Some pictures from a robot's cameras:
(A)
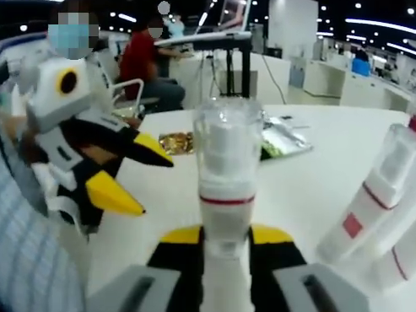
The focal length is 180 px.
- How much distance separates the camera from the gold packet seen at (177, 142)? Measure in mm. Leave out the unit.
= 287
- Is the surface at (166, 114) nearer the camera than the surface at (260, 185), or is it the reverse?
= surface at (260, 185)
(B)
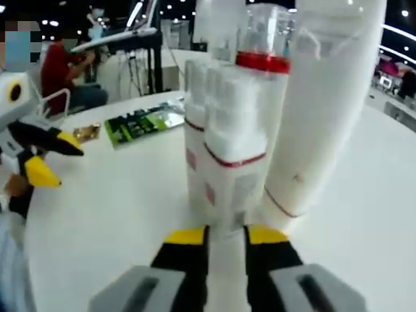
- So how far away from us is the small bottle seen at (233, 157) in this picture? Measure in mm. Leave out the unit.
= 90
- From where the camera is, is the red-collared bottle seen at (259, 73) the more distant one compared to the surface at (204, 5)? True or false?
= False
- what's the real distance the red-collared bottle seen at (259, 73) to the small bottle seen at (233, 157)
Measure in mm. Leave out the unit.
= 56
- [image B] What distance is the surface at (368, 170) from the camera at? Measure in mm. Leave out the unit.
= 212
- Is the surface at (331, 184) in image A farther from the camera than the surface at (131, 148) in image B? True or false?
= False
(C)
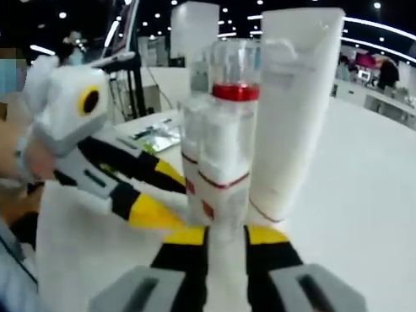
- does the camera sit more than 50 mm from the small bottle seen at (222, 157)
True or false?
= True
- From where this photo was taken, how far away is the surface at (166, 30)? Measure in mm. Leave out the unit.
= 3714
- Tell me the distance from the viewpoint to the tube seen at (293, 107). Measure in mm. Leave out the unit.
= 95
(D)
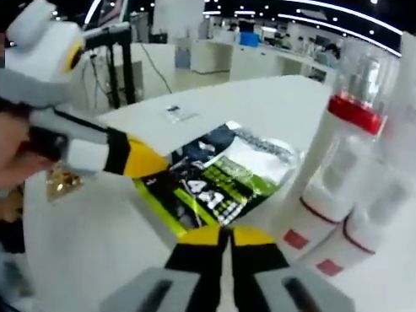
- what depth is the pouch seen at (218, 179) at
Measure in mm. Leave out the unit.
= 163
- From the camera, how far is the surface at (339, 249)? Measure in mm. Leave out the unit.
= 66
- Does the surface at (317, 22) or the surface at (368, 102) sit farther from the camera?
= surface at (317, 22)
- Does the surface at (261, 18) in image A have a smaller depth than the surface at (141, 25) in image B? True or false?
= False
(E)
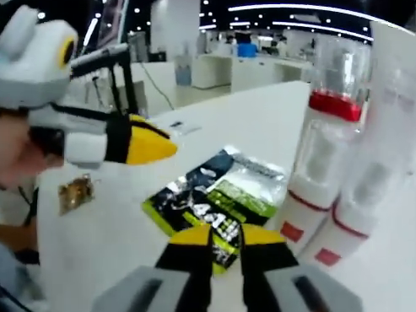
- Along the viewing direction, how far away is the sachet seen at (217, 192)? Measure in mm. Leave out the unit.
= 208
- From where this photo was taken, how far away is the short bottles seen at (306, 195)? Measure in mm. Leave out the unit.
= 81
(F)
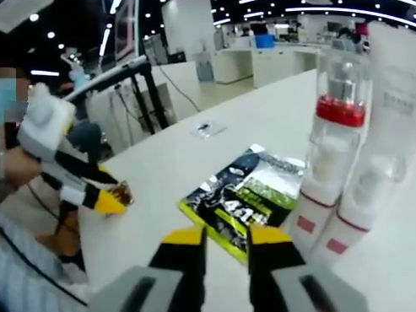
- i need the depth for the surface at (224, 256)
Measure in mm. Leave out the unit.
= 160
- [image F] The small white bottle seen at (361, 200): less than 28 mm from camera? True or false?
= False
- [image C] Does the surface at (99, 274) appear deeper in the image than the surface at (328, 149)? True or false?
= False
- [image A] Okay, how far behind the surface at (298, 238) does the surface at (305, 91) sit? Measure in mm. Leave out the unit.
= 2915
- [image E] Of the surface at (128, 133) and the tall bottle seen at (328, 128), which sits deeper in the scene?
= surface at (128, 133)
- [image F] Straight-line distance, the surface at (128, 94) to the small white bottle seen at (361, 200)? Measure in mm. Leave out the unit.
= 1743
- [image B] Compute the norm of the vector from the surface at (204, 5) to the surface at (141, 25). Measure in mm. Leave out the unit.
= 3873
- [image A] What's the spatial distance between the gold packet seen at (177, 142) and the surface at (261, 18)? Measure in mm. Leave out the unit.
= 4872
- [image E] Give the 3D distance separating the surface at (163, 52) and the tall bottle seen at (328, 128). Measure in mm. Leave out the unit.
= 4088
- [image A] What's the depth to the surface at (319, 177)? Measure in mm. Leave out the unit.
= 204
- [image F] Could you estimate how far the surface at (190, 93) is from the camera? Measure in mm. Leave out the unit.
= 2006
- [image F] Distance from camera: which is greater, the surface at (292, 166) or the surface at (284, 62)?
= surface at (284, 62)
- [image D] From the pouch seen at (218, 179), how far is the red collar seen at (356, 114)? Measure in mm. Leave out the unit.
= 125
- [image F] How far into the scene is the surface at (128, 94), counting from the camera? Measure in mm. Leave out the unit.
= 1474
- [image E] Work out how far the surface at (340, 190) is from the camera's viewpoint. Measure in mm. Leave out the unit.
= 67
